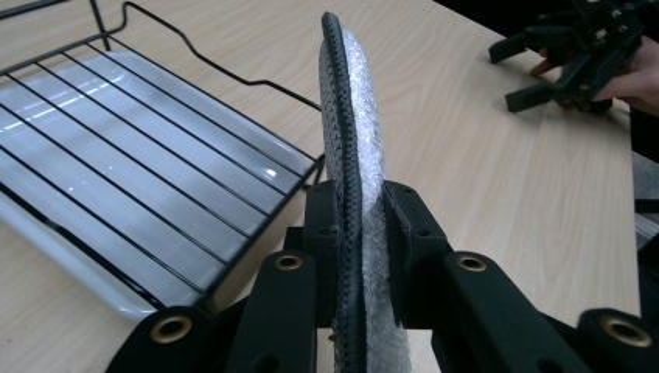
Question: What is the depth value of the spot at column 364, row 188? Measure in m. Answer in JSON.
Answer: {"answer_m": 0.101}

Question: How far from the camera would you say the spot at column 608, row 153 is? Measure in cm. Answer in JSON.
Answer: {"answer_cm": 36.7}

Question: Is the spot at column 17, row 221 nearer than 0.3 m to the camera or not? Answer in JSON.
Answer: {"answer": true}

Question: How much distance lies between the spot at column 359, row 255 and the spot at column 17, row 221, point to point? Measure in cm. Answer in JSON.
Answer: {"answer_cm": 18.0}

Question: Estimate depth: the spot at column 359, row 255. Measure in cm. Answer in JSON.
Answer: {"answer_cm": 8.8}

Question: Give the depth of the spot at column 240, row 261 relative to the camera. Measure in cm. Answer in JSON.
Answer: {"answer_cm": 16.6}

